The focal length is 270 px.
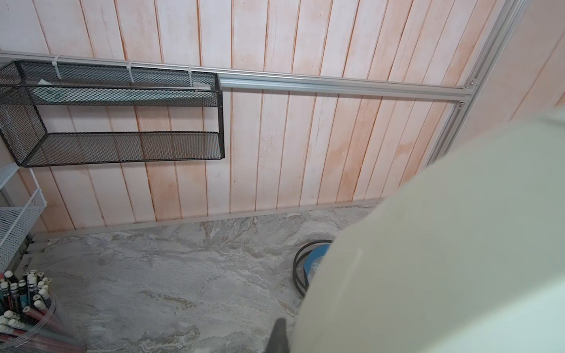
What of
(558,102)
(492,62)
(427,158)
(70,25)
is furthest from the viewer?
(427,158)

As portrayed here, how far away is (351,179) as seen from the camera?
88.7cm

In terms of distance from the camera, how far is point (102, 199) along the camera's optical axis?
695mm

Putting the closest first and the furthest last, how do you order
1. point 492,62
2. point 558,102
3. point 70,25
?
1. point 70,25
2. point 558,102
3. point 492,62

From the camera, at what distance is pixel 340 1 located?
59.0 centimetres

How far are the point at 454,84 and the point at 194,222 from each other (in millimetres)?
855

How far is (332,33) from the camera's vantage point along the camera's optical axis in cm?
62.4

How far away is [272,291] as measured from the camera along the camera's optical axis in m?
0.614

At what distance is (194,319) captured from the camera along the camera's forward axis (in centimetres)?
55.3

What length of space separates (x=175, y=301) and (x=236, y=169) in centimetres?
33.2

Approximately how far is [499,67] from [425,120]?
22.5 cm

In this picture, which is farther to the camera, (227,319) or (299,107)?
(299,107)

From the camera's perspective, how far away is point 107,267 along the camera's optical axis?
2.044ft

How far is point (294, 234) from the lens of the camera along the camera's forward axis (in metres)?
0.755

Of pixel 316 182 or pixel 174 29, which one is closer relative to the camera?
pixel 174 29

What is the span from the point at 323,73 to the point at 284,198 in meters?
0.373

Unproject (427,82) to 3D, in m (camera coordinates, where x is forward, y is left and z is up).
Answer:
(0.756, -0.427, 0.257)

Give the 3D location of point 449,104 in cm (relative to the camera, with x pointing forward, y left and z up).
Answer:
(82.0, -53.5, 21.7)

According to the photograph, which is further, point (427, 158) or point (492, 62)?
point (427, 158)

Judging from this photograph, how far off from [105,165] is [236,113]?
0.324 m

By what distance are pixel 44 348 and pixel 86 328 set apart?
12.0 centimetres

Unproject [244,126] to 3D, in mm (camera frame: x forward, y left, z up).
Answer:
(691, 95, 120)

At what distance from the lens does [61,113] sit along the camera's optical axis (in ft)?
1.874
